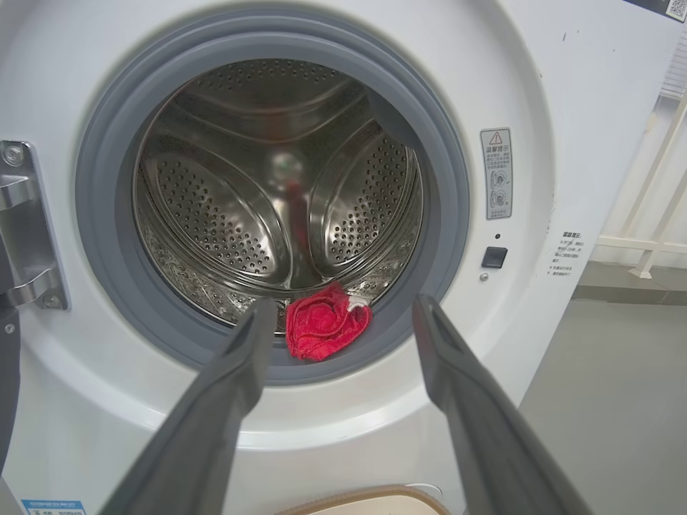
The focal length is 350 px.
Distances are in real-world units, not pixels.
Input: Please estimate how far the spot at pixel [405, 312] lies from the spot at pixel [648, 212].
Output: 1523 mm
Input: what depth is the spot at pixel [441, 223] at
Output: 321 mm
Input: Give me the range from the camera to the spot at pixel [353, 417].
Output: 411 mm
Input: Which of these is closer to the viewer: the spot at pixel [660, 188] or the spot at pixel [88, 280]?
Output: the spot at pixel [88, 280]
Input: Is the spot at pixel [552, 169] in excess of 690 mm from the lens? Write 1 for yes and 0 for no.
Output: 0
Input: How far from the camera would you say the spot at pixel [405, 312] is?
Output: 363 mm
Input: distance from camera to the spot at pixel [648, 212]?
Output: 1333 mm
